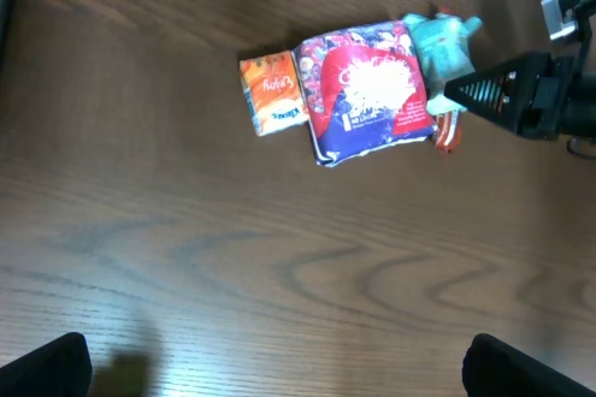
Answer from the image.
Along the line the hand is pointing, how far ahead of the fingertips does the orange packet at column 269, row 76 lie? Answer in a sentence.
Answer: The remaining forward travel before the fingers are even with the orange packet at column 269, row 76 is 33.6 cm.
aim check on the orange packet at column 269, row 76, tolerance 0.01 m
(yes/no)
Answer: no
